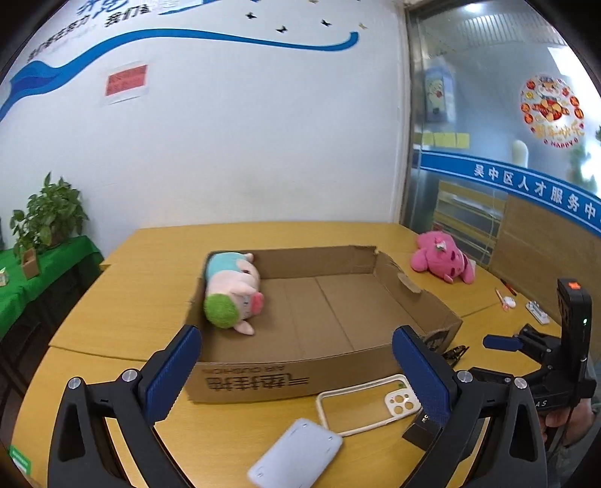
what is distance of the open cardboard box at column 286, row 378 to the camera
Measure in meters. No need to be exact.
Around 0.26 m
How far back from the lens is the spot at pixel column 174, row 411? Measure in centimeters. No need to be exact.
Around 24 cm
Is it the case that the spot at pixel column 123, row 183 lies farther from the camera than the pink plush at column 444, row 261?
Yes
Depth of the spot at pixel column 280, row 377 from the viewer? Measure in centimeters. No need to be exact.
Around 26 cm
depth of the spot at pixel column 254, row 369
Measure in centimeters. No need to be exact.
Around 24 cm
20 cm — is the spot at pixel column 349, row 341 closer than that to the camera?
No
